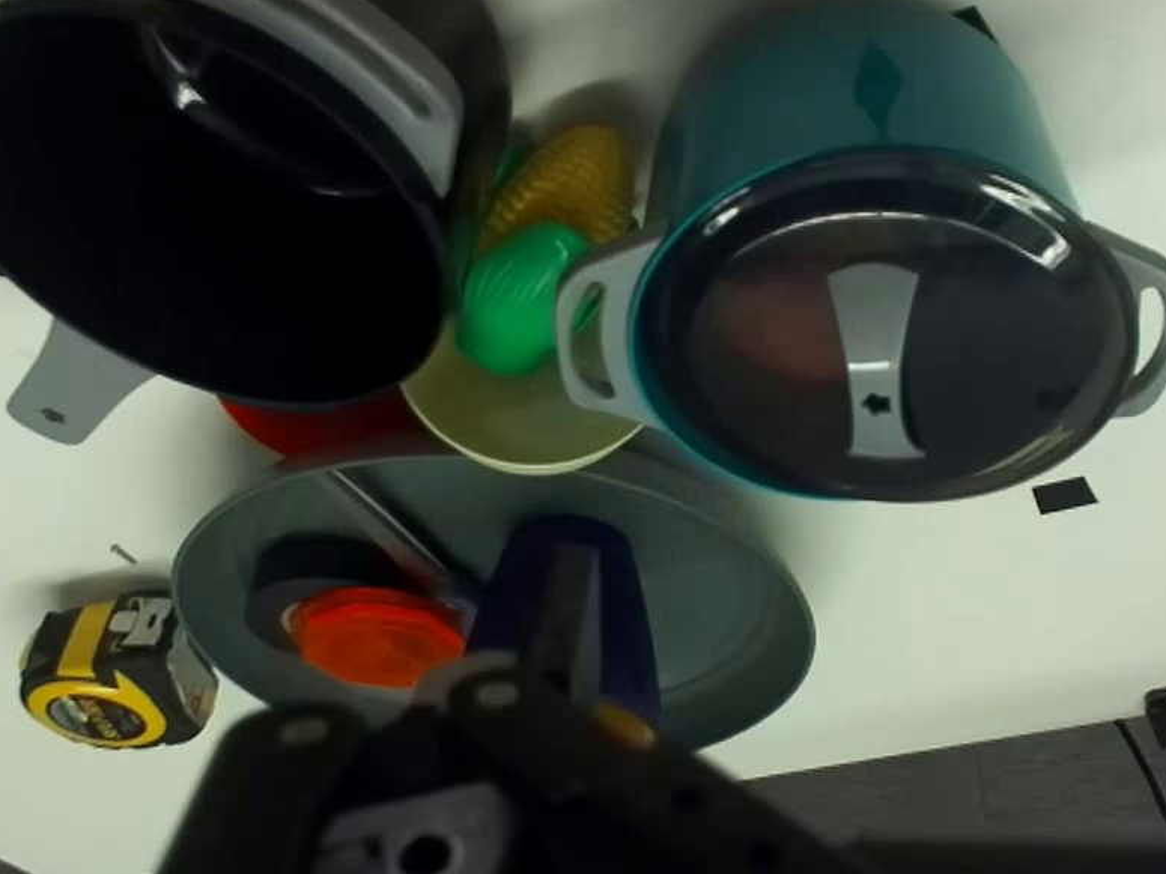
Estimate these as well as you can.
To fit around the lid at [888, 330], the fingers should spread 11.2 centimetres.
